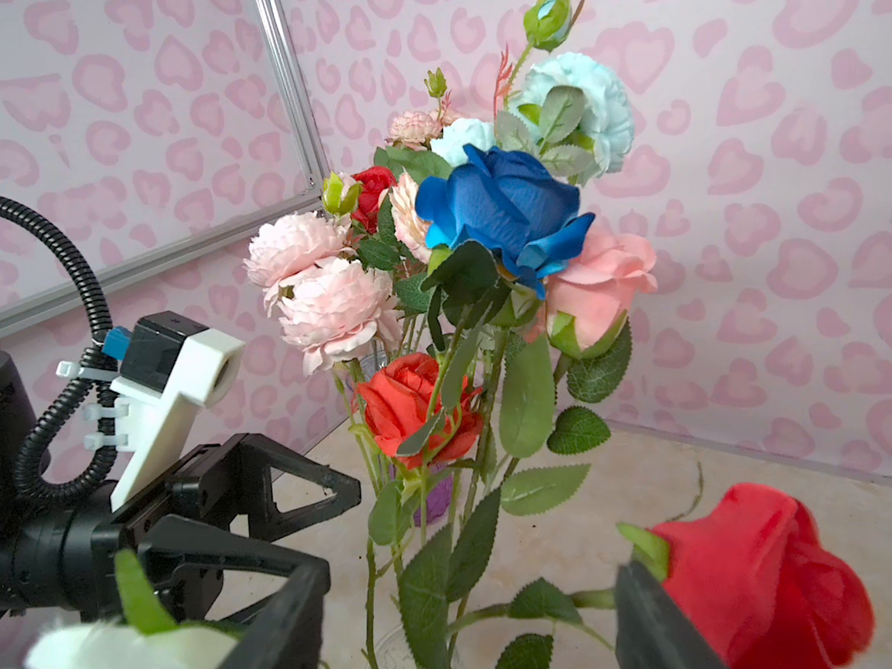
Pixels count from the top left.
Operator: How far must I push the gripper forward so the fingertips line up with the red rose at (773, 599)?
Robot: 16 millimetres.
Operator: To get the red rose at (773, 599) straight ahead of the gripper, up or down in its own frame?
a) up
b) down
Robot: b)
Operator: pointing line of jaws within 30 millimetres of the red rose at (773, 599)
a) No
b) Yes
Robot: a)
